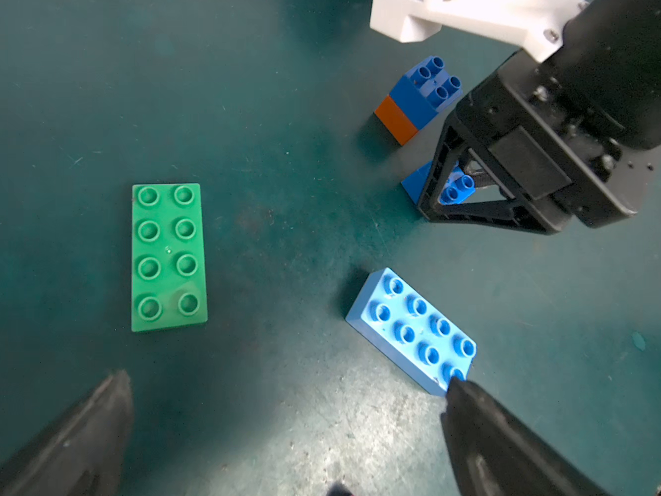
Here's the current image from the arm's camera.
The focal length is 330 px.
### If this photo were rotated 90 degrees counterclockwise, would the light blue brick at (416, 330) end up above or below the green brick at (168, 256)?
A: below
B: above
B

### To set a sponge in the opposite half of the image from the green brick at (168, 256), should the robot put it in the left or right half?
A: right
B: left
A

